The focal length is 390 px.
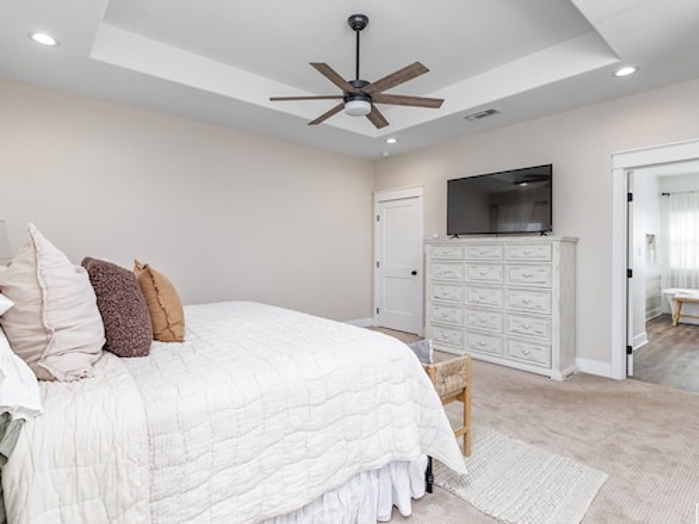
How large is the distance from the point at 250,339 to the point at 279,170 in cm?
316

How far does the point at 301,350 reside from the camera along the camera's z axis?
1.74 meters

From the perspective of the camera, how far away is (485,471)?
2159 mm

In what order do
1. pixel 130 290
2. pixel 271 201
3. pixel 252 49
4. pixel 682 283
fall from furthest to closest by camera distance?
pixel 682 283, pixel 271 201, pixel 252 49, pixel 130 290

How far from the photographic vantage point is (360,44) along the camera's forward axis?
10.0ft

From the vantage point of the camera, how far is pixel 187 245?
398 centimetres

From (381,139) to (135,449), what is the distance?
4.29 metres

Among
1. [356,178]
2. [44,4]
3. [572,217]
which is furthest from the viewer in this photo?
[356,178]

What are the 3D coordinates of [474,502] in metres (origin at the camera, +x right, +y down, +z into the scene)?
(0.59, 1.14, 1.92)

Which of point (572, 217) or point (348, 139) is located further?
point (348, 139)

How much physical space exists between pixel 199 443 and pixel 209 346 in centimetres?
64

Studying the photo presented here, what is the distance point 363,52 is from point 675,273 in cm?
684

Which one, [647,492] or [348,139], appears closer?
[647,492]

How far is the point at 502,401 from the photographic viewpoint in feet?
10.2

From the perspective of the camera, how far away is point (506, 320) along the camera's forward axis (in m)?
4.01

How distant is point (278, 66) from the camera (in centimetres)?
340

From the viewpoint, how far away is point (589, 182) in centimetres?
380

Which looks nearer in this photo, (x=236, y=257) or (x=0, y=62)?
(x=0, y=62)

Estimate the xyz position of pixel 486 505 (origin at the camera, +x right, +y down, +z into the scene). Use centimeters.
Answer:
(64, 114, 190)

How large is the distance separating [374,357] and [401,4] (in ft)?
7.58

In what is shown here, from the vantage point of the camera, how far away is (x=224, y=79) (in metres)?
3.36

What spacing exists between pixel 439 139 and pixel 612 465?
3715 millimetres

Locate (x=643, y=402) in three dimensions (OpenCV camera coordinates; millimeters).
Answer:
(2274, 1084, 3139)
